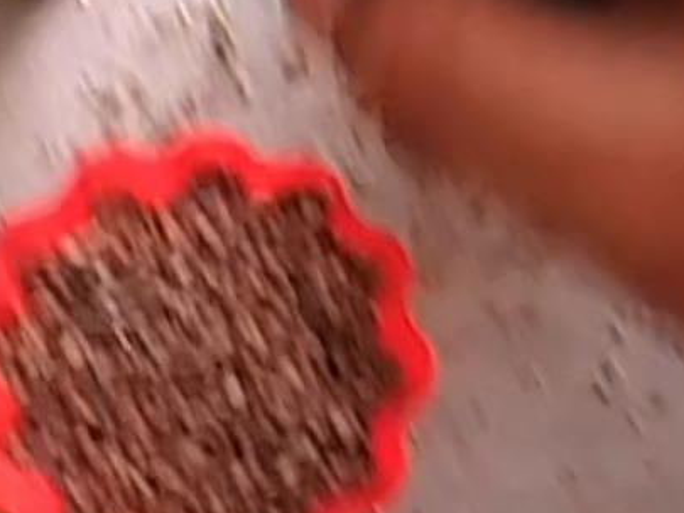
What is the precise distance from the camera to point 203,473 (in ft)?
2.226

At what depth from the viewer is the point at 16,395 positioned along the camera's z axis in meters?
0.694

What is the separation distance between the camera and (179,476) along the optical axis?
2.230 feet

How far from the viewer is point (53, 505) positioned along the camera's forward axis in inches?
26.64

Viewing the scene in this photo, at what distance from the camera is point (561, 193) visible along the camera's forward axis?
0.510 ft

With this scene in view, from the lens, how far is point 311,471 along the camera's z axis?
0.680 meters

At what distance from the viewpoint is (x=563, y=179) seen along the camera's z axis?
154 millimetres
